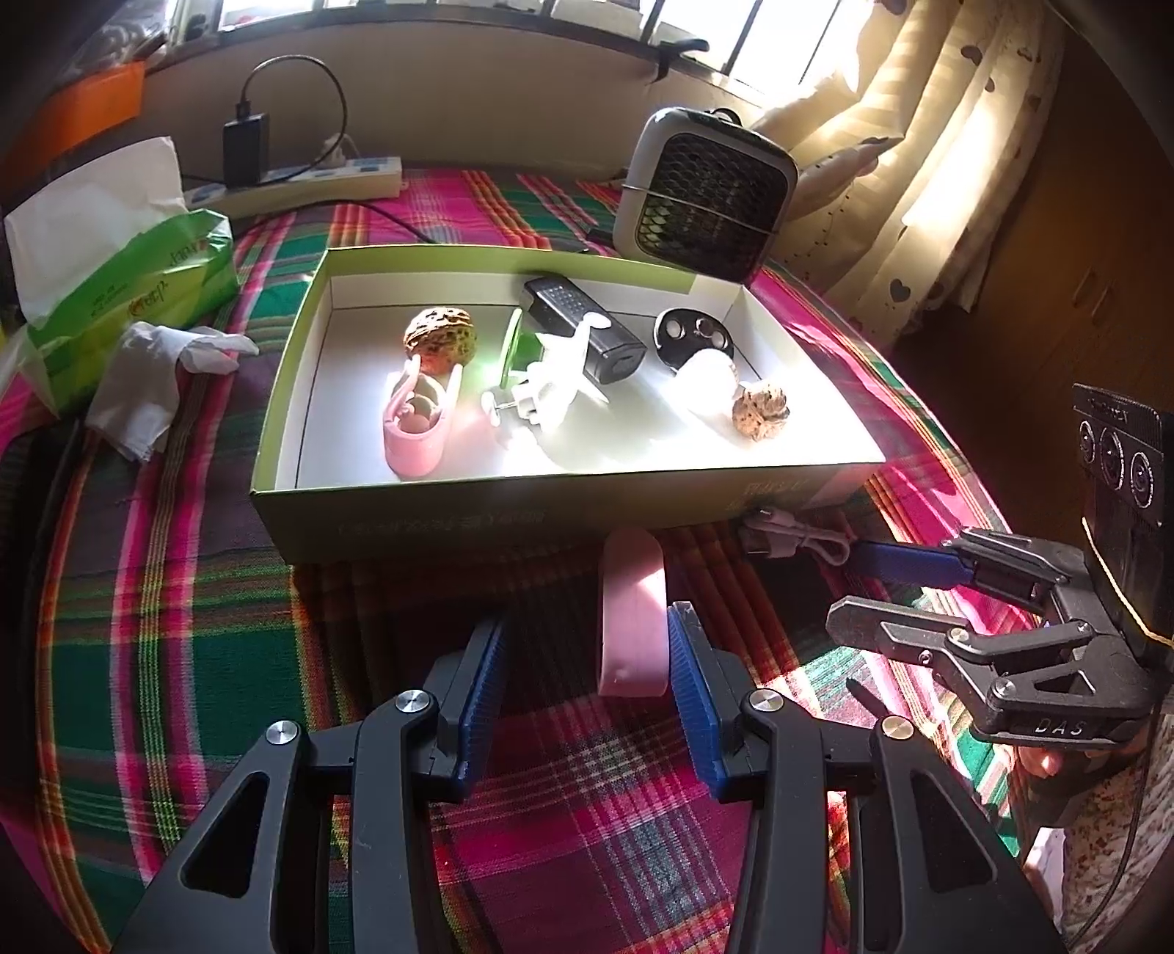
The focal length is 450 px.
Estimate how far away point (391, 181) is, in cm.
29.1
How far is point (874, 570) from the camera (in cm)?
17.1
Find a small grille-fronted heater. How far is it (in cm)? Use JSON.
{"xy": [704, 194], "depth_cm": 24.9}
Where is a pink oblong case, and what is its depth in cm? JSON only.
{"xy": [634, 610], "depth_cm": 11.6}
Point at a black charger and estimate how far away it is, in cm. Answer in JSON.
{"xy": [607, 348], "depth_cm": 18.6}
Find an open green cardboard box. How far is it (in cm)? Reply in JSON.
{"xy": [469, 505], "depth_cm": 11.5}
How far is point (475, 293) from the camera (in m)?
0.207
